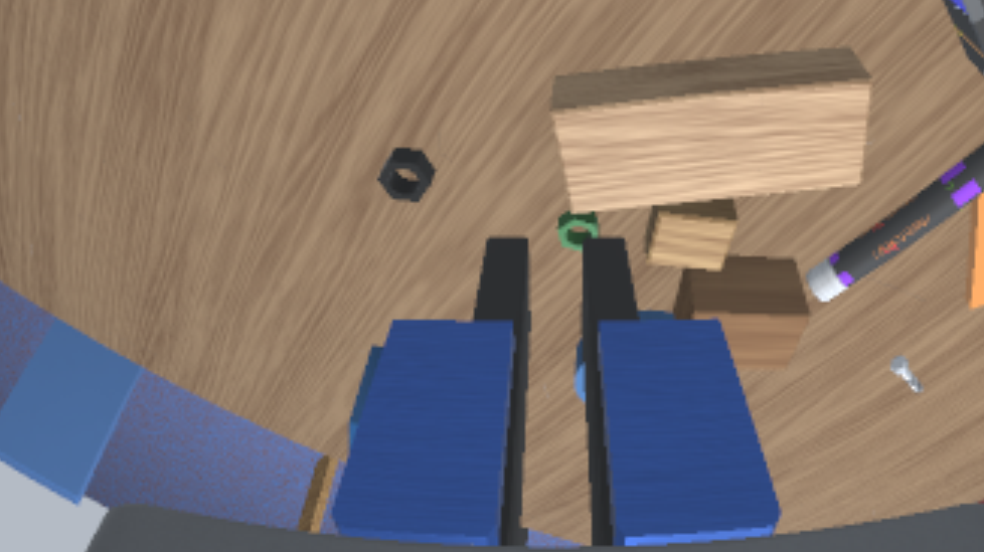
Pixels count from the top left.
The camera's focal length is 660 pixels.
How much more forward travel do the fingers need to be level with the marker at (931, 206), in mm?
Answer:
103mm
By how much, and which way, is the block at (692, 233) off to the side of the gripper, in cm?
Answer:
5.4cm to the right
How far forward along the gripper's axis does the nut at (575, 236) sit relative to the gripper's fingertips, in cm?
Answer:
12.9cm
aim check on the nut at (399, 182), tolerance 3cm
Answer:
no
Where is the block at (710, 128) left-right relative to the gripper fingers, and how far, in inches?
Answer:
2.0in to the right
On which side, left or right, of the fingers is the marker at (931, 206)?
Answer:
right
